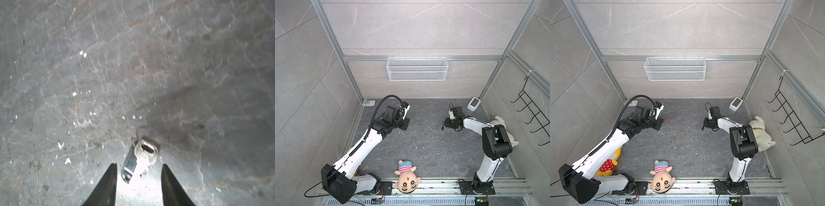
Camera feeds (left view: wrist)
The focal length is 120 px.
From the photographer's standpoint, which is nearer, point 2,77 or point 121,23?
point 121,23

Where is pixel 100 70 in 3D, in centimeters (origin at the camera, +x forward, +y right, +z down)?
(14.9, -4.7, -3.9)

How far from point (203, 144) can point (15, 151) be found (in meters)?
0.300

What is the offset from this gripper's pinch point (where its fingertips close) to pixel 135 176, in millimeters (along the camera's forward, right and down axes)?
(38, -2, 28)

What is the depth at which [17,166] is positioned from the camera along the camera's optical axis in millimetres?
205

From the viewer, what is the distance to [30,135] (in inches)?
7.64

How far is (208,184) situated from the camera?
10.9 cm

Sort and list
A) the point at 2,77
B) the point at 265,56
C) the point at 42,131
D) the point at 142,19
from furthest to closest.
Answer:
the point at 2,77 > the point at 42,131 > the point at 142,19 > the point at 265,56

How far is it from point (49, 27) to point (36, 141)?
0.172 metres

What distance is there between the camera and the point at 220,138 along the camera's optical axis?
10.6 cm

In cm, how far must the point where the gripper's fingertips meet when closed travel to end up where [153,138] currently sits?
3.9

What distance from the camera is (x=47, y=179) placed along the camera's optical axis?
0.592 ft

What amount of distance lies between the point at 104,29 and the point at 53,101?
12.3 centimetres

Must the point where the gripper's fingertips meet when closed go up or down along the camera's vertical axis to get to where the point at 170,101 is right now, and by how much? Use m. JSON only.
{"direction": "up", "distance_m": 0.051}

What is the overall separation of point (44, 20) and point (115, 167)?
0.233 metres

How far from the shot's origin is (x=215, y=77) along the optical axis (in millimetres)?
107

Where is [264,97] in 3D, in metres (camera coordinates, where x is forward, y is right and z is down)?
(0.096, 0.107, -0.004)

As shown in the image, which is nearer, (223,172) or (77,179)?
(223,172)

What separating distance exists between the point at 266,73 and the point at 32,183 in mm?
332

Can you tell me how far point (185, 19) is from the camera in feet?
0.381

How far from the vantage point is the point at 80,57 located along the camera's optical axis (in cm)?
16.0

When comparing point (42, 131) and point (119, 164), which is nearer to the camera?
point (119, 164)

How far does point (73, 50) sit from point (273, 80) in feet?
0.723

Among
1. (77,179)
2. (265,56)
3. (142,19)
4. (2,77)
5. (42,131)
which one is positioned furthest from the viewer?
(2,77)

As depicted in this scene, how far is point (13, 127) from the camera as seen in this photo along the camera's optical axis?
210mm

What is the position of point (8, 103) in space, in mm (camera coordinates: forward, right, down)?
(216, -239, 1)

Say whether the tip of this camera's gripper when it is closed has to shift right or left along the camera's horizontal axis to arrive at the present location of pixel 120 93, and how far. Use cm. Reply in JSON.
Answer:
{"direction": "left", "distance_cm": 2.0}
